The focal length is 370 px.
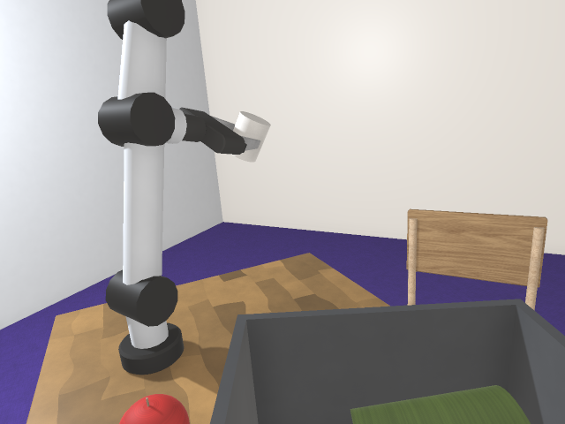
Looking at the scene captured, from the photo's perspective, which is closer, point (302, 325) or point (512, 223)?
point (302, 325)

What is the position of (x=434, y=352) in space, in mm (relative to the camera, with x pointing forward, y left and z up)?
(399, -163, -150)

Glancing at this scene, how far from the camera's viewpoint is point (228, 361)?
1.079 feet

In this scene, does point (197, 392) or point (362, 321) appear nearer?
point (362, 321)

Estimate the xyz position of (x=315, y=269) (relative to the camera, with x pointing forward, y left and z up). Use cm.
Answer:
(90.4, -8.0, -14.0)

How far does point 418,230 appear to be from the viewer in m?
1.355

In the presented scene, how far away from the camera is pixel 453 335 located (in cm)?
39.3

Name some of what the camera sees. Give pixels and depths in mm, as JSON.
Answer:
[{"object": "mug", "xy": [251, 131], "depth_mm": 724}]

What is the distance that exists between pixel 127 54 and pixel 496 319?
1.882 ft

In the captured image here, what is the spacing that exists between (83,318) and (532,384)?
766 mm

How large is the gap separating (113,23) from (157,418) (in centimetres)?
53.4

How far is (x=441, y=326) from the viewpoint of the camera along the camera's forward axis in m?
0.390

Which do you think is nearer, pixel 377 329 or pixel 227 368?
pixel 227 368

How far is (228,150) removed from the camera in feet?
2.096

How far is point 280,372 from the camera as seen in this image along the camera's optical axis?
1.345ft

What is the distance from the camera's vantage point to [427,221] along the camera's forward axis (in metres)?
1.331

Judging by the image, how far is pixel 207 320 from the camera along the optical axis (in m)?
0.720

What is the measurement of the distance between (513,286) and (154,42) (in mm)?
2659
